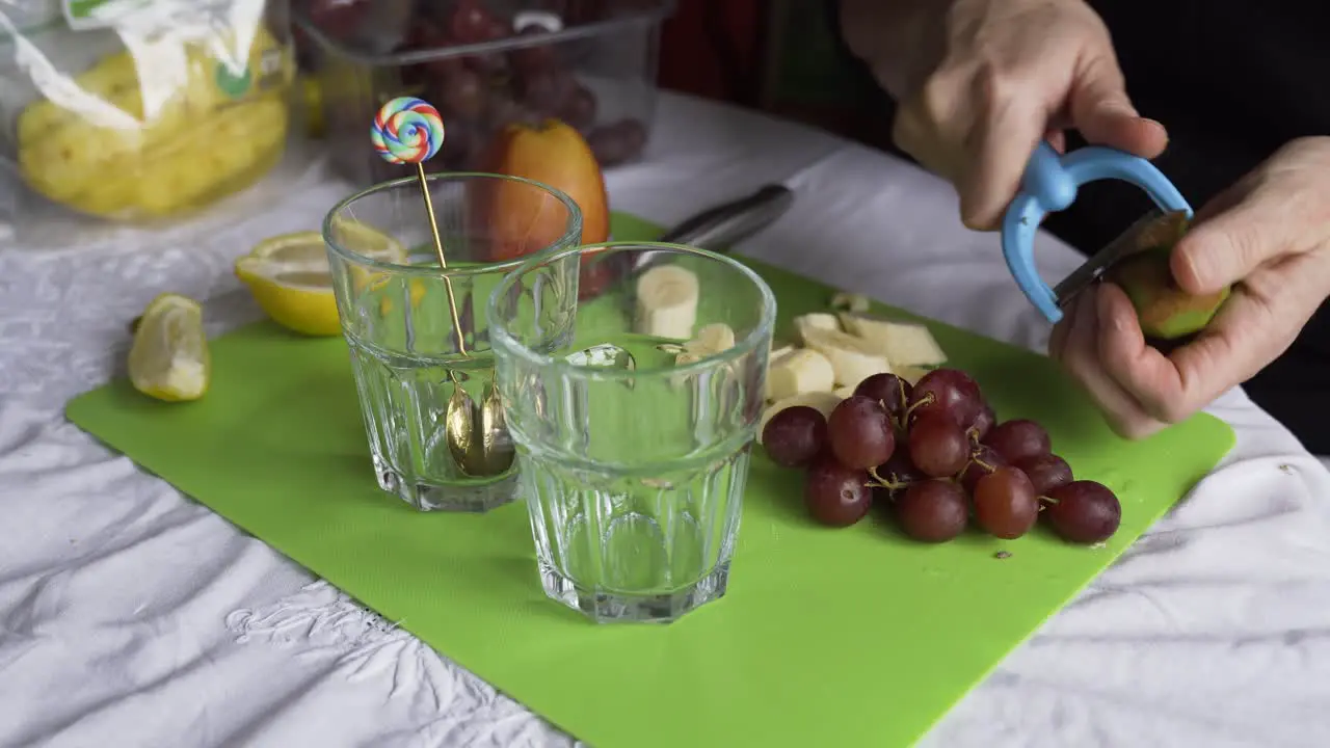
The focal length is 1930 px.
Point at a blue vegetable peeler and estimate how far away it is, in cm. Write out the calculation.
Location: (1058, 195)
Endpoints: (1011, 273), (1136, 156)
Span in the image = sqrt((1136 - 1011)^2 + (273 - 156)^2) = 171 px
Physical span ≈ 6.2 cm
Distance from the camera = focal length * physical span / span in the image = 1930 * 6.2 / 171 = 70.0 cm
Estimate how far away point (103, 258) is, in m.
0.824
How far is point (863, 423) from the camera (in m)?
0.628
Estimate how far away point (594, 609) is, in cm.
60.1
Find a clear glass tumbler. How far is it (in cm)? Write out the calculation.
Location: (633, 418)
Endpoints: (631, 242), (636, 618)
Span in the image = sqrt((636 - 631)^2 + (618 - 242)^2) = 376 px
Physical span ≈ 11.6 cm
Distance from the camera = focal length * physical span / span in the image = 1930 * 11.6 / 376 = 59.5 cm
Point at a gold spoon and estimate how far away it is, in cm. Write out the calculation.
Location: (461, 411)
Endpoints: (419, 164), (488, 476)
Span in the image = sqrt((488 - 419)^2 + (476 - 164)^2) = 320 px
Physical span ≈ 10.7 cm
Distance from the camera = focal length * physical span / span in the image = 1930 * 10.7 / 320 = 64.5 cm
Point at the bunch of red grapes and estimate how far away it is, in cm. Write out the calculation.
Location: (935, 464)
Endpoints: (765, 427), (1121, 507)
Span in the image = sqrt((1121 - 765)^2 + (507 - 427)^2) = 365 px
Physical span ≈ 12.1 cm
Distance from the camera = focal length * physical span / span in the image = 1930 * 12.1 / 365 = 64.0 cm
